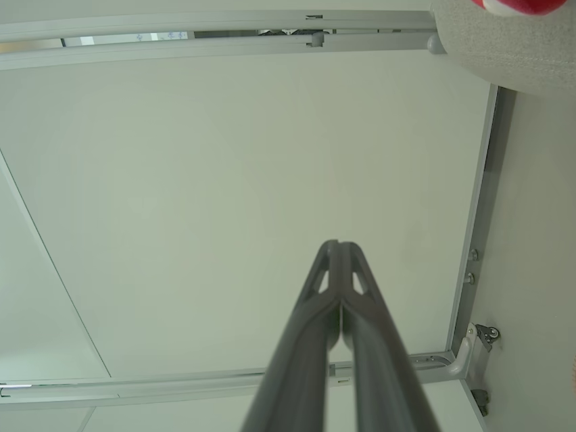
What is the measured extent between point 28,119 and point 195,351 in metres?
0.775

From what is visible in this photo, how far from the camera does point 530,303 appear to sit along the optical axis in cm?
71.0

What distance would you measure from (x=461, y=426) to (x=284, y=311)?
576 millimetres

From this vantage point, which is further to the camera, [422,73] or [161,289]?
[161,289]

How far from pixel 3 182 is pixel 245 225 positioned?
604mm

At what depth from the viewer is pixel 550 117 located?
61.1 centimetres

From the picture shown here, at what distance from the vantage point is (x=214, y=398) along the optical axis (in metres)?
1.082

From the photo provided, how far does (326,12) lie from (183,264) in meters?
0.721

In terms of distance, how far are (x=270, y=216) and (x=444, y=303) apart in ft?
1.986

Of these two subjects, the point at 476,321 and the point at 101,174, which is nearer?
the point at 101,174

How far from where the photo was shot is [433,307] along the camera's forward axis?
0.985m

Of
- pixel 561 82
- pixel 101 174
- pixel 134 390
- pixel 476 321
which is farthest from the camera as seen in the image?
pixel 134 390

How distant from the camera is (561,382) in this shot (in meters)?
0.611

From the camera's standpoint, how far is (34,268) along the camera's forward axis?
987 millimetres

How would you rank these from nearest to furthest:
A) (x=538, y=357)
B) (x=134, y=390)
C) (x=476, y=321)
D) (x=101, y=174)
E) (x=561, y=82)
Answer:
(x=561, y=82) < (x=538, y=357) < (x=101, y=174) < (x=476, y=321) < (x=134, y=390)

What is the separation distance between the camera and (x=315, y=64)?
724mm

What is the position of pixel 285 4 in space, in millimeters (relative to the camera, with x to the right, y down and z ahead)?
(-4, -430, 681)

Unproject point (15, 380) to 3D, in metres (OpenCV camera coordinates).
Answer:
(-0.911, 0.554, 1.164)

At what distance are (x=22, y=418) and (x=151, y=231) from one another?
2.667ft

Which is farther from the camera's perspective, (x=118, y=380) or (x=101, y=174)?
(x=118, y=380)

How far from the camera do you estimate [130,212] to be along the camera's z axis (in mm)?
899

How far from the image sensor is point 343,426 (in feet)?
2.889

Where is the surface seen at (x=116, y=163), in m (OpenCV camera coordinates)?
(-0.409, -0.124, 0.848)
